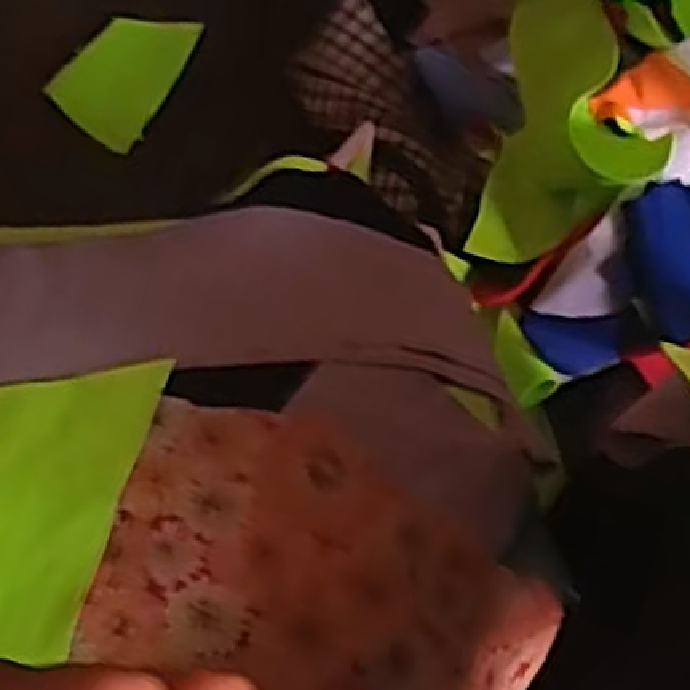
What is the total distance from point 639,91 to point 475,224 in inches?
6.76

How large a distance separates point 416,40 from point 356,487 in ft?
1.655

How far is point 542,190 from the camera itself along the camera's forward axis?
858mm

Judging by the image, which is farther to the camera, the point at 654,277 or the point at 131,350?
the point at 654,277

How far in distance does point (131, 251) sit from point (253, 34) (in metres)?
0.552

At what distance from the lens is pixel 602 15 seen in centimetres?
86.1

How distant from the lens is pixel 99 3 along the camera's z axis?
3.581ft

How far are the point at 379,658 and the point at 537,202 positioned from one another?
41.2cm

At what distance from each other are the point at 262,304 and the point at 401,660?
0.197m

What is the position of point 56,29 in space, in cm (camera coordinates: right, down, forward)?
(-27.2, -29.8, 108.3)

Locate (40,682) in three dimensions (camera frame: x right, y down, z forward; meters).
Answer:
(-0.058, 0.064, 0.224)

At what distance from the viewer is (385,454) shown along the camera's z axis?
57.7 centimetres

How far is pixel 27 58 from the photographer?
1079 millimetres

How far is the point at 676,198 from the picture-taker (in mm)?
803

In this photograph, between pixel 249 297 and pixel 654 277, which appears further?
pixel 654 277

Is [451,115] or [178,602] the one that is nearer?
[178,602]

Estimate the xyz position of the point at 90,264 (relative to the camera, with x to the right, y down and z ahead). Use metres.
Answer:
(-0.138, -0.044, 0.628)

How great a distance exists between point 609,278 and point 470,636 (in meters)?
0.331

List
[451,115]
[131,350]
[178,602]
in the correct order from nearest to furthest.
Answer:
1. [178,602]
2. [131,350]
3. [451,115]

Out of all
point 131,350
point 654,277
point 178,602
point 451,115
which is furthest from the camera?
point 451,115

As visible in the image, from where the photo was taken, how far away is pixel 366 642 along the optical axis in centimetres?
54.0

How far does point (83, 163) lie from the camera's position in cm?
107.0

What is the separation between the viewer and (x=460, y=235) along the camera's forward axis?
2.792 ft
